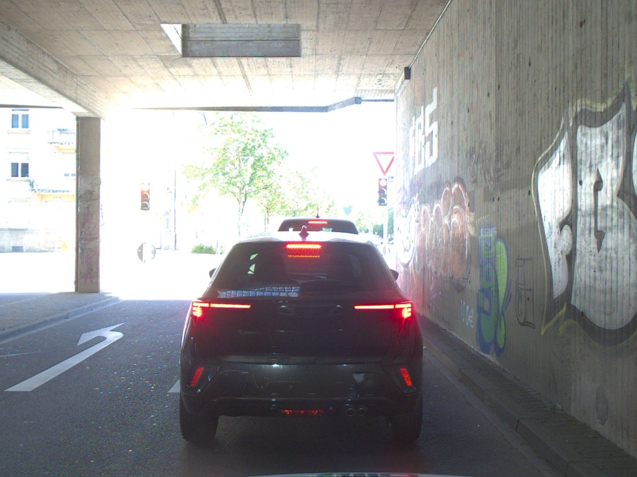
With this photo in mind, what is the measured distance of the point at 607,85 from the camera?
15.6ft

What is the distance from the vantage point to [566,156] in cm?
550

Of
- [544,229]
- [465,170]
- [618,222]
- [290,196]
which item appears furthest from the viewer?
[290,196]

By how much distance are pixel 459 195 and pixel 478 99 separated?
1.51m

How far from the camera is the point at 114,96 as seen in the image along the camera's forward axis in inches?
626

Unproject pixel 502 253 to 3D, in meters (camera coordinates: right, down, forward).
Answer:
(2.10, 0.16, 7.30)

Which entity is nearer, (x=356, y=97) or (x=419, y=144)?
(x=419, y=144)

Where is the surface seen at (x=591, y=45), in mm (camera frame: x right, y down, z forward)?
(2153, -1452, 5017)

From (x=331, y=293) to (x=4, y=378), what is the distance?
4.30 metres

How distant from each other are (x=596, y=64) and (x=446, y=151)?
533 centimetres

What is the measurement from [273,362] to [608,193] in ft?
8.94

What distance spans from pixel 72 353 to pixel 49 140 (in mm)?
43317

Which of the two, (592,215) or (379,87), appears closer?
(592,215)

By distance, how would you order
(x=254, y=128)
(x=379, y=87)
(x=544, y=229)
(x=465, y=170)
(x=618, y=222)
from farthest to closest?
(x=254, y=128)
(x=379, y=87)
(x=465, y=170)
(x=544, y=229)
(x=618, y=222)

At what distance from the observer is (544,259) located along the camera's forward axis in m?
6.02

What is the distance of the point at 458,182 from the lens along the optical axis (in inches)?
369

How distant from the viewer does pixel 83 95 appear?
558 inches

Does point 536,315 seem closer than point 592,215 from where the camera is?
No

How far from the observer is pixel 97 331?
1009 centimetres

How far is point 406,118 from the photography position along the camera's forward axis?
14.3 metres

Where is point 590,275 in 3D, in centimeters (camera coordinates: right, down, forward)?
(211, 28, 494)

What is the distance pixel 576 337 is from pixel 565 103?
1.92m

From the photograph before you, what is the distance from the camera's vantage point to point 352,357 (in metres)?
4.23
